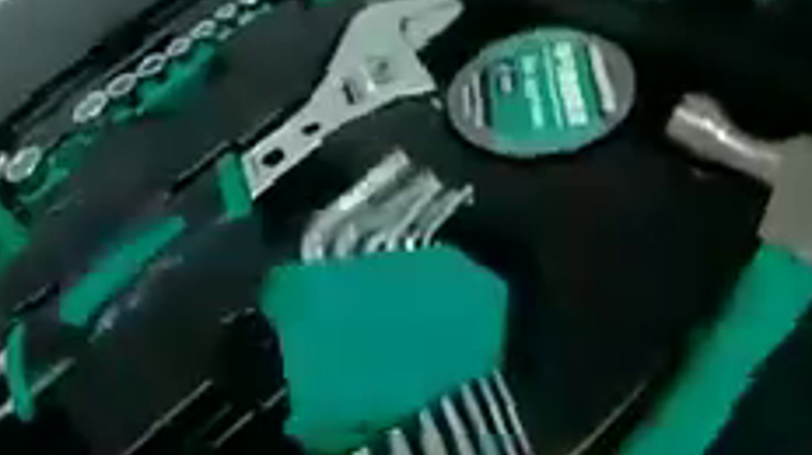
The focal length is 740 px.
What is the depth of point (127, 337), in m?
0.183
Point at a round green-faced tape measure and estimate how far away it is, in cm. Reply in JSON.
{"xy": [544, 92], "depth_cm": 21.5}
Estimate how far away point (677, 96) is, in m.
0.205
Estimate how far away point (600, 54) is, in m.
0.223
